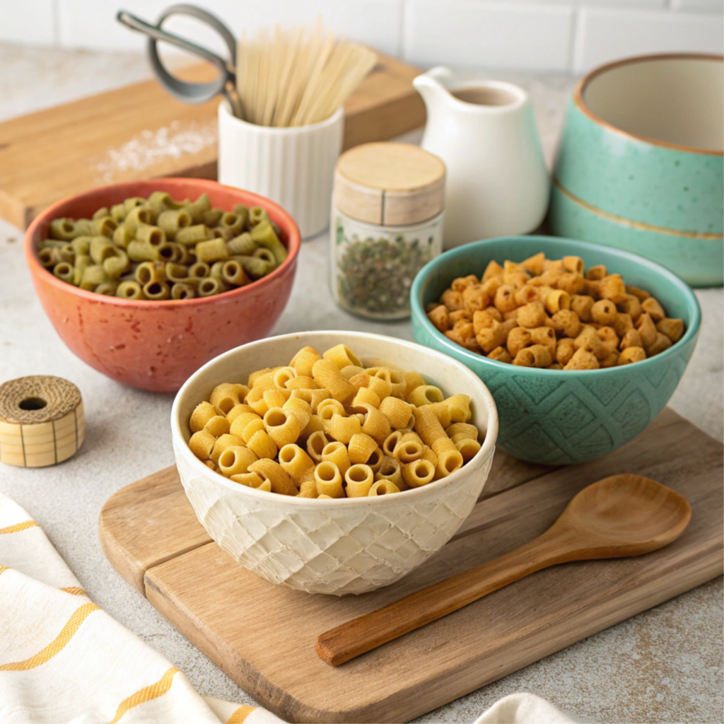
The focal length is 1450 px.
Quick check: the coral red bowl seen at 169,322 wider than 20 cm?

Nope

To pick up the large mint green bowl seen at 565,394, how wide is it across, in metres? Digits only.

0.148

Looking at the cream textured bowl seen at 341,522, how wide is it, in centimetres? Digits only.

13.9

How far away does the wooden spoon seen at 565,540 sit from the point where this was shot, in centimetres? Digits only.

73.8

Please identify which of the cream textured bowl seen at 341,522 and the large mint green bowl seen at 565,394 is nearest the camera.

cream textured bowl

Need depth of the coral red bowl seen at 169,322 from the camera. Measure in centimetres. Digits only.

80.2

